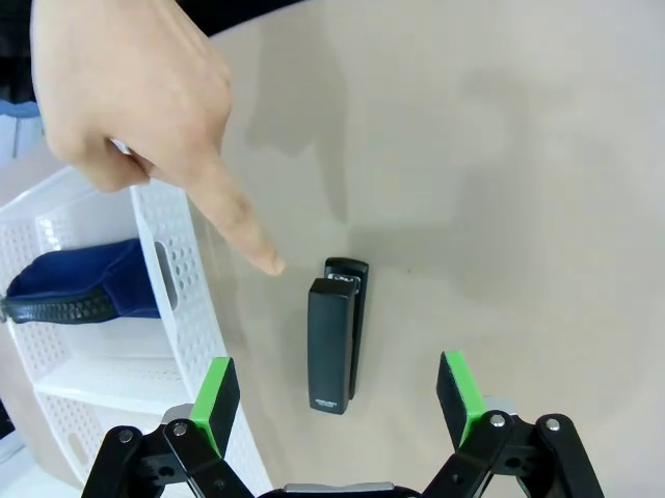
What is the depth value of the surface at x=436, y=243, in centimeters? Approximately 26.0 centimeters.
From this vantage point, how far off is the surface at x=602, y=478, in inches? Approximately 10.4 inches.
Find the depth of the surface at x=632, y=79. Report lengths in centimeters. Approximately 19.2 centimeters.
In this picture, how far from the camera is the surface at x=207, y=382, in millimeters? Approximately 117 millimeters.
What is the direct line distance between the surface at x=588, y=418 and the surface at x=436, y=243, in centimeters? Approximately 21.5 centimeters.
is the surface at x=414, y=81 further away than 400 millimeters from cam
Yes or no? No.
